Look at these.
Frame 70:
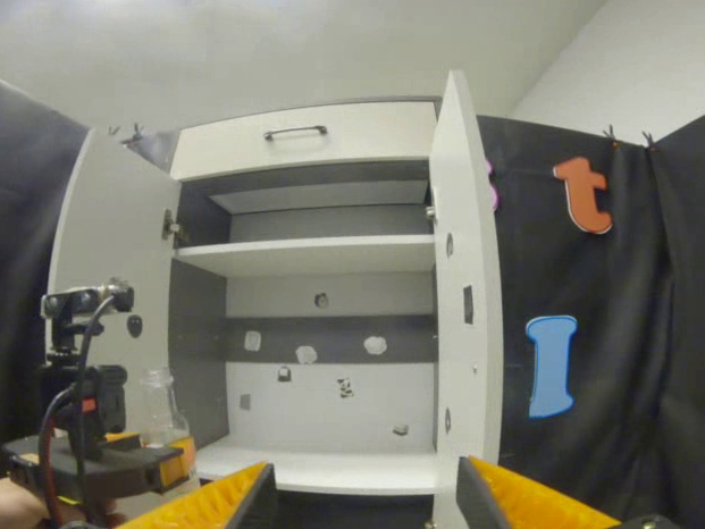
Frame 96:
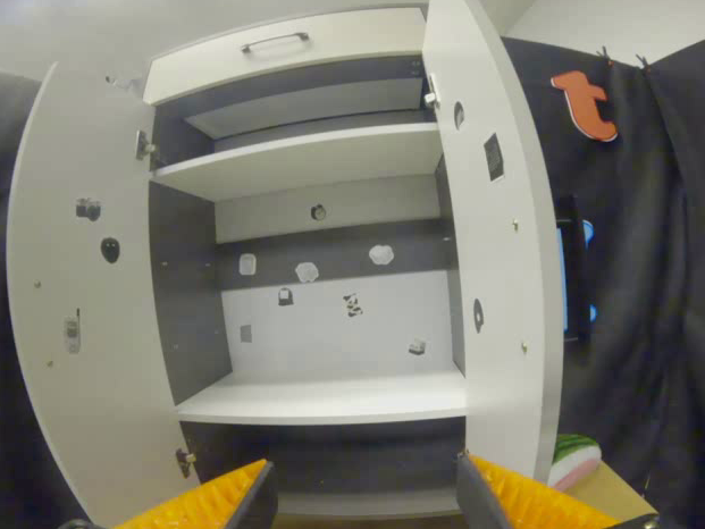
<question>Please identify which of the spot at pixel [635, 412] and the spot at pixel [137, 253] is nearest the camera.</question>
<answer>the spot at pixel [137, 253]</answer>
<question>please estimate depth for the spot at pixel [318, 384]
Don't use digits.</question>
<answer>sixty-six centimetres</answer>
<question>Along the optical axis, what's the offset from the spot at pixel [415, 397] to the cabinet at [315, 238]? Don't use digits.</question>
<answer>nineteen centimetres</answer>
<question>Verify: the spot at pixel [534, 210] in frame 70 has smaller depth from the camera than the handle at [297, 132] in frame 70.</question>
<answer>no</answer>
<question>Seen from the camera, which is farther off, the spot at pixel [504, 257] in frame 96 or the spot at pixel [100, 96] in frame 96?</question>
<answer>the spot at pixel [100, 96] in frame 96</answer>
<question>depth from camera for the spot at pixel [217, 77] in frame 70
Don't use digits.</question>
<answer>one hundred ninety-seven centimetres</answer>
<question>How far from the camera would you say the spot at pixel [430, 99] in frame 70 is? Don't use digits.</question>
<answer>sixty-three centimetres</answer>
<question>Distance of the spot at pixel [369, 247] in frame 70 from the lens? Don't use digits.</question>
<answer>fifty-nine centimetres</answer>
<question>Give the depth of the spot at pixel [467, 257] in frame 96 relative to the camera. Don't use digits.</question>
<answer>forty-three centimetres</answer>
